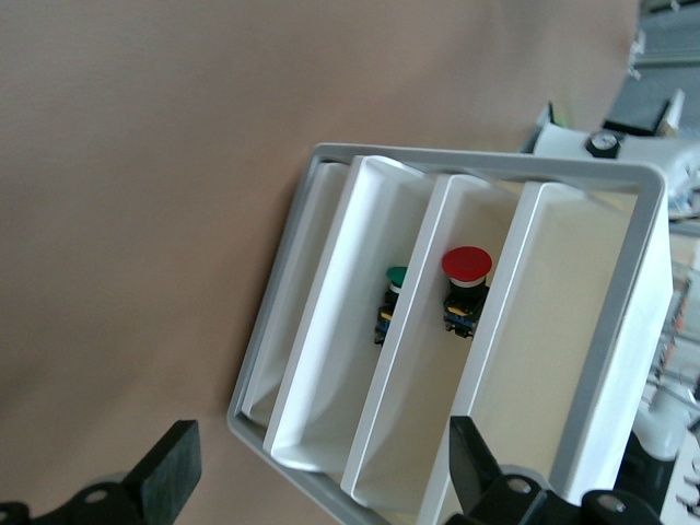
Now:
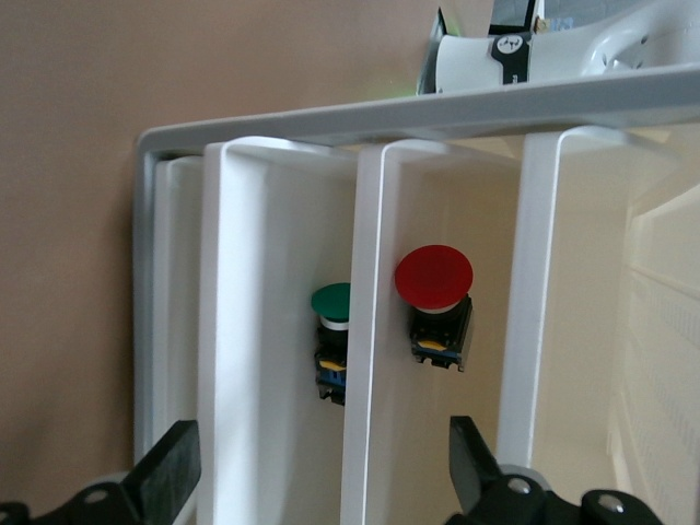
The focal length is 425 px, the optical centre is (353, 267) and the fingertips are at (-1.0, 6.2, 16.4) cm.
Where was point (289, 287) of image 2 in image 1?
[375, 260]
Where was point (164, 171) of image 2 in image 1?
[322, 168]
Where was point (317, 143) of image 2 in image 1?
[417, 169]
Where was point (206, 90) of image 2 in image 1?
[357, 127]
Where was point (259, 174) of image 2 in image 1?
[379, 180]
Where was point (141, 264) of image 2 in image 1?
[290, 225]
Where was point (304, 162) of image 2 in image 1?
[407, 179]
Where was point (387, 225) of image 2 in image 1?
[445, 224]
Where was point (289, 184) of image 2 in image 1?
[394, 191]
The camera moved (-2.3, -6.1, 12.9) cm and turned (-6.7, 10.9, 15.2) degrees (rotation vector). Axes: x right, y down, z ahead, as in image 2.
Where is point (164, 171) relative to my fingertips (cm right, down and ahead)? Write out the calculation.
In image 1: (322, 168)
Lens distortion: small
Without the rotation = (322, 168) rotated by (6.7, -10.9, -15.2) degrees = (203, 133)
Shift in x = 203 - 164 = 39 px
Pixels from centre = 203 - 353 = -150 px
Depth = (focal length * move right - pixels from centre * move ahead) / shift = (425 * (-2.3) - (-150) * 12.9) / 39 = (-977.5 - (-1935)) / 39 = 957.5 / 39 = 24.6 cm
Right of the camera = (x - centre x) * depth / focal length = (164 - 353) * 24.6 / 425 = -10.9 cm
Down from the camera = (y - centre y) * depth / focal length = (171 - 267) * 24.6 / 425 = -5.6 cm
From the fingertips = (right, down, depth) - fingertips = (-10.9, -5.6, 24.6) - (-1.0, 6.2, 16.4) = (-9.9, -11.8, 8.2) cm
Between the fingers? no
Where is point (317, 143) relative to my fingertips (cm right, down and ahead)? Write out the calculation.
In image 1: (417, 169)
Lens distortion: small
Without the rotation = (417, 169) rotated by (6.7, -10.9, -15.2) degrees = (302, 113)
Shift in y = 113 - 143 = -30 px
Pixels from centre = 113 - 267 = -154 px
Depth = (focal length * move down - pixels from centre * move ahead) / shift = (425 * (-6.1) - (-154) * 12.9) / (-30) = (-2592.5 - (-1986.6)) / (-30) = -605.9 / (-30) = 20.2 cm
Right of the camera = (x - centre x) * depth / focal length = (317 - 353) * 20.2 / 425 = -1.7 cm
Down from the camera = (y - centre y) * depth / focal length = (143 - 267) * 20.2 / 425 = -5.9 cm
From the fingertips = (right, down, depth) - fingertips = (-1.7, -5.9, 20.2) - (-1.0, 6.2, 16.4) = (-0.7, -12.1, 3.8) cm
Between the fingers? no
